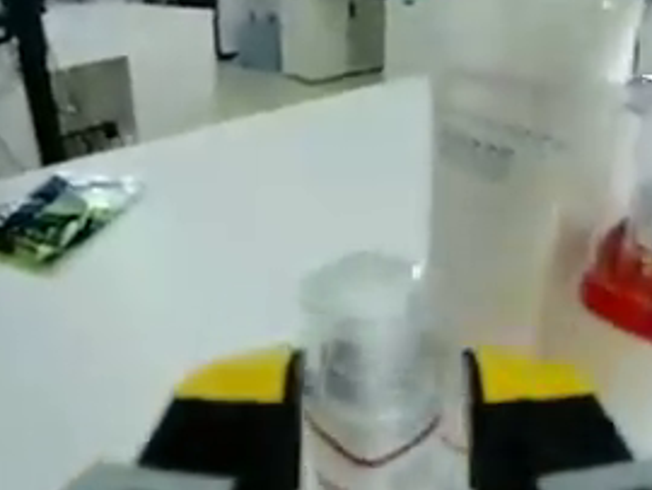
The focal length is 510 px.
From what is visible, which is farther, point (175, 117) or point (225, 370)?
point (175, 117)

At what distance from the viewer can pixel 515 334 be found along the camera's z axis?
0.124 meters

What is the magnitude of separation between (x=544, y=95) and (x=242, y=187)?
364 millimetres

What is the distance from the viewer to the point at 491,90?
0.356ft

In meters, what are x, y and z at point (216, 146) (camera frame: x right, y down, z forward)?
(-0.120, -0.103, 0.531)

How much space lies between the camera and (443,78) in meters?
0.120

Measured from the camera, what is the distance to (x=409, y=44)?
269.6 centimetres

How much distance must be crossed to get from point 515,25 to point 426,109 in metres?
0.532

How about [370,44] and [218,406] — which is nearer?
[218,406]

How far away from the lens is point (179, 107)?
6.405 ft

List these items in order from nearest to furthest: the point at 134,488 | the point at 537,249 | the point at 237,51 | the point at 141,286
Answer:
the point at 134,488 → the point at 537,249 → the point at 141,286 → the point at 237,51

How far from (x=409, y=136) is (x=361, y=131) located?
55 mm

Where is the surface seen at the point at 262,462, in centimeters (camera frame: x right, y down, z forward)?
(-1.0, 3.4, 7.3)

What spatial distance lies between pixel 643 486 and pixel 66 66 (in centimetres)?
201.8

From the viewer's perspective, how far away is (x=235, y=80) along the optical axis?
3.839 meters

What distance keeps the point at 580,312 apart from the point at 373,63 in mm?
3928

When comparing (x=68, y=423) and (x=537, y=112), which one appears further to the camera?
(x=68, y=423)

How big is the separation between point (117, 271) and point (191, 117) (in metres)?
1.812

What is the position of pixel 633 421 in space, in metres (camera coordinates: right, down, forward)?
(0.067, 0.045, 0.095)

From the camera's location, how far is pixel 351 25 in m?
3.540

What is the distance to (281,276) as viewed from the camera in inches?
12.68

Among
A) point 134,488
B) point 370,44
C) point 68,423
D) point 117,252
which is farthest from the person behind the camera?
point 370,44

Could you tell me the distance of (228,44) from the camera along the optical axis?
13.917ft
